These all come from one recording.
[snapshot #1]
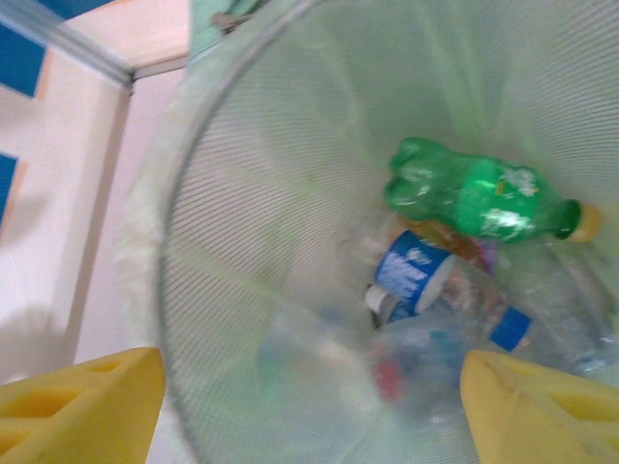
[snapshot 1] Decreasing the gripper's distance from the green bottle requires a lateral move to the right.
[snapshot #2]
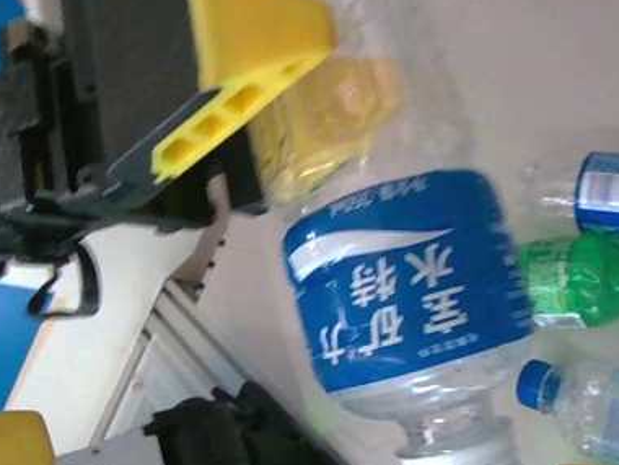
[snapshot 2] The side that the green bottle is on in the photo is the right.
